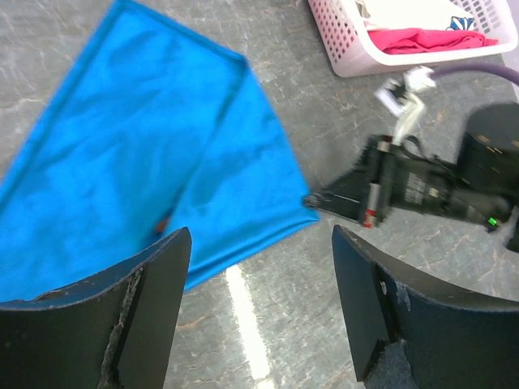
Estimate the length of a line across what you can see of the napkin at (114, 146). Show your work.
Physical size ~ 29.2 cm
Edge pixels: (18, 153), (285, 136)
Size in pixels = sqrt((285 - 18)**2 + (153 - 136)**2) = 268 px
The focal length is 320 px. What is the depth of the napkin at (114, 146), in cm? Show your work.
Depth = focal length * physical size / size in pixels = 320 * 29.2 / 268 = 34.9 cm
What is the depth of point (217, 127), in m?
0.386
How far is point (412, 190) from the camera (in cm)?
32.0
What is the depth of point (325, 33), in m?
0.457
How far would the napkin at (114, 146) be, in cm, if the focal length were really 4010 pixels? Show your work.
Depth = focal length * physical size / size in pixels = 4010 * 29.2 / 268 = 436.9 cm
